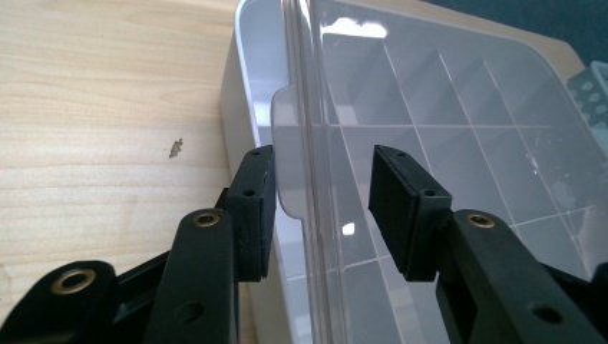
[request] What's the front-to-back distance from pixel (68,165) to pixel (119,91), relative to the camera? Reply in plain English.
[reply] The difference in camera distance, pixel (119,91) minus pixel (68,165), is 2.8 centimeters.
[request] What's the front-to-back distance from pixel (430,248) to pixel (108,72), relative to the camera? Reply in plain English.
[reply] The difference in camera distance, pixel (108,72) minus pixel (430,248), is 12.8 centimeters.
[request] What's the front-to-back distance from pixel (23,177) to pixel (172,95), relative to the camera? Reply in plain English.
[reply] The difference in camera distance, pixel (172,95) minus pixel (23,177), is 5.2 centimeters.
